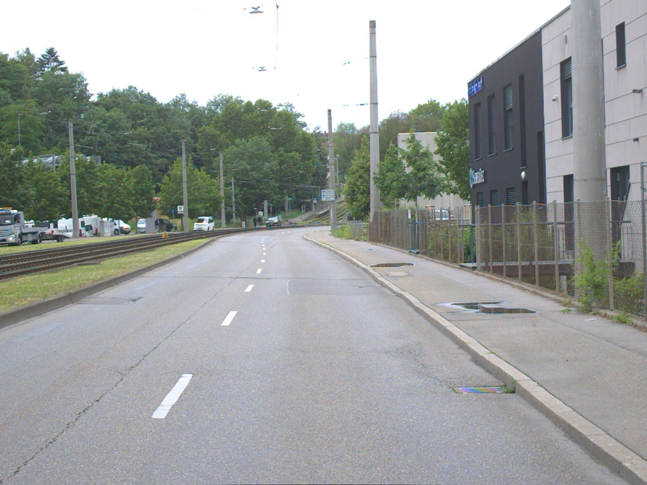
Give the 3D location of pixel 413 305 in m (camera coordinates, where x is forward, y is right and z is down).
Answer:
(24.43, 1.59, 1.10)

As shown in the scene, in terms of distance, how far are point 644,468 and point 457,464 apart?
3.91ft

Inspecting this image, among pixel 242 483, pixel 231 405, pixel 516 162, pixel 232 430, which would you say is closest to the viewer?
pixel 242 483

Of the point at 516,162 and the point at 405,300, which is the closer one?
the point at 405,300

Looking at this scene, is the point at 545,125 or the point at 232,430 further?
the point at 545,125

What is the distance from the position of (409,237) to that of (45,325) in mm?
37517

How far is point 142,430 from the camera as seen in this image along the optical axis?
10019 mm

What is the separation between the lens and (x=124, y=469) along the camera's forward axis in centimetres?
855

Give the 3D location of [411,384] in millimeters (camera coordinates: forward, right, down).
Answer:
(13189, 831, 1338)

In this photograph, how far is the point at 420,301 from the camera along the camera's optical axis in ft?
81.9

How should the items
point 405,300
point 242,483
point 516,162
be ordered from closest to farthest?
point 242,483 → point 405,300 → point 516,162

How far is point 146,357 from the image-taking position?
1526cm

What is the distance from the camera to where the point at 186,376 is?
13620mm

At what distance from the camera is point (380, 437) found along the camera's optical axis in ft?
32.5

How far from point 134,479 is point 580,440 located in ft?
11.2

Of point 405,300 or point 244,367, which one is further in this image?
point 405,300

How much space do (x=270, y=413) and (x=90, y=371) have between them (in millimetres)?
3423

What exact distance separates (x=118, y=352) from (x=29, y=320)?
4.76 meters

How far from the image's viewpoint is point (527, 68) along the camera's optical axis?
50.2 m

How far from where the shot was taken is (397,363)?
49.1 feet

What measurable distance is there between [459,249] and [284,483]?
1385 inches

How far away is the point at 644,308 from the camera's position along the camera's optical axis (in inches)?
782

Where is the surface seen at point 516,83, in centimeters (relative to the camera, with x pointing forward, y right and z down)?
(5261, 735, -601)
